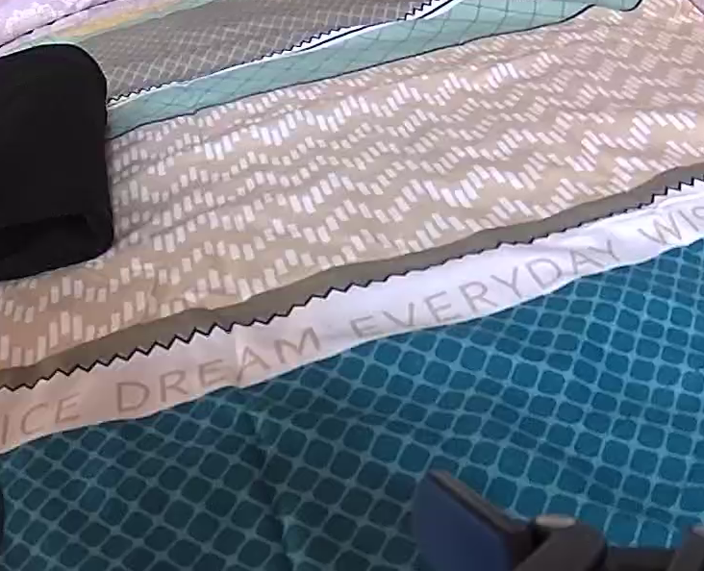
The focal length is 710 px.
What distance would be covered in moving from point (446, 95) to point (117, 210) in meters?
0.25

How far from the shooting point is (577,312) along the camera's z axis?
303 millimetres

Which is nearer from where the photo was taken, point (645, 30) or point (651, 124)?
point (651, 124)

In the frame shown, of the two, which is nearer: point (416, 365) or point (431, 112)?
point (416, 365)

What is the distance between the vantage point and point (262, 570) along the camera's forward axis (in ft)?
0.73

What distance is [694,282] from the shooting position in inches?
12.13

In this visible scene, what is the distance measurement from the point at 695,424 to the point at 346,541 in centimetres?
13.7

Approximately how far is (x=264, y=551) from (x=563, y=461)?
108 mm

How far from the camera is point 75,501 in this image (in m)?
0.25

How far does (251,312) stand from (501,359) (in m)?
0.12

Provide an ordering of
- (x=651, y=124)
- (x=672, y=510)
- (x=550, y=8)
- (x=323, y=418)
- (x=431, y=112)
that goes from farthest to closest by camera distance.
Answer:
(x=550, y=8)
(x=431, y=112)
(x=651, y=124)
(x=323, y=418)
(x=672, y=510)

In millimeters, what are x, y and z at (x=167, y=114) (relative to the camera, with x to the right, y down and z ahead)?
(-144, -138, 552)

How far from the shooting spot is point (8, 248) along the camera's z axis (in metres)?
0.38

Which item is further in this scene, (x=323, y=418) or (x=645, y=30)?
(x=645, y=30)

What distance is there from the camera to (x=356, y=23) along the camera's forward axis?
65.0 cm

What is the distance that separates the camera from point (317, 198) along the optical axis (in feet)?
1.36

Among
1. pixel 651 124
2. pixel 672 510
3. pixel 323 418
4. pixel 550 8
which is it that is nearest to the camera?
pixel 672 510

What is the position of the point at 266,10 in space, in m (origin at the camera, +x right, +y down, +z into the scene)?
(-0.082, -0.294, 0.725)

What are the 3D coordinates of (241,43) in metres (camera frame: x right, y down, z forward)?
(-0.098, -0.231, 0.653)

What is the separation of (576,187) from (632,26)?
0.871 ft

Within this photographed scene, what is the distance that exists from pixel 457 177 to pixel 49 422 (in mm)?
257

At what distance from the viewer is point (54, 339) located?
34.1 centimetres

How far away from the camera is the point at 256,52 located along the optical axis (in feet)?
2.07
